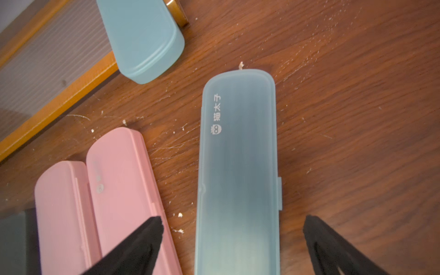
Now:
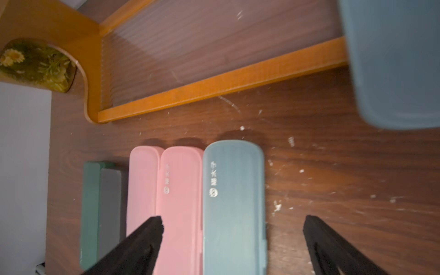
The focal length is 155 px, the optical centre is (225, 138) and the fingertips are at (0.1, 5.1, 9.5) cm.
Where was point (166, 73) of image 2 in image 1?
[19, 114]
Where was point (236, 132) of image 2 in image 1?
[89, 136]
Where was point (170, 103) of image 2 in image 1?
[23, 135]
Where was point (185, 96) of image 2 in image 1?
[34, 123]
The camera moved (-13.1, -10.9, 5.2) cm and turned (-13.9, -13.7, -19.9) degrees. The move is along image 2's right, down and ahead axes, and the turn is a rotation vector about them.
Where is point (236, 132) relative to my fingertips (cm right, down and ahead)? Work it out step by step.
Same point in image 1: (89, 136)
Lens distortion: small
Without the rotation = (89, 136) rotated by (13.9, 13.7, 19.9) degrees = (151, 65)
Disparity in x = 151 − 236 = -85 px
Pixels from centre = 151 − 225 = -74 px
Depth = (focal length × move right − pixels from centre × move ahead) / disparity = (155 × (-13.1) − (-74) × 5.2) / (-85) = (-2030.5 − (-384.8)) / (-85) = -1645.7 / (-85) = 19.4 cm
Right of the camera = (x − centre x) × depth / focal length = (236 − 225) × 19.4 / 155 = 1.4 cm
Down from the camera = (y − centre y) × depth / focal length = (132 − 138) × 19.4 / 155 = -0.8 cm
Offset = (right, down, depth) − fingertips = (1.4, -0.8, 19.4) − (0.1, 5.1, 9.5) = (1.3, -5.9, 9.9) cm
Between the fingers? no
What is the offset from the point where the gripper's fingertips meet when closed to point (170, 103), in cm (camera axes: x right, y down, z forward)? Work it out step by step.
Same point in image 1: (23, 135)
Lens distortion: small
Without the rotation = (23, 135) rotated by (13.9, 13.7, 19.9) degrees = (105, 49)
Disparity in x = 105 − 170 = -65 px
Pixels from centre = 105 − 225 = -120 px
Depth = (focal length × move right − pixels from centre × move ahead) / disparity = (155 × (-13.1) − (-120) × 5.2) / (-65) = (-2030.5 − (-624)) / (-65) = -1406.5 / (-65) = 21.6 cm
Right of the camera ≈ -7.8 cm
Down from the camera ≈ -4.5 cm
Offset = (right, down, depth) − fingertips = (-7.8, -4.5, 21.6) − (0.1, 5.1, 9.5) = (-7.9, -9.6, 12.1) cm
Between the fingers? no
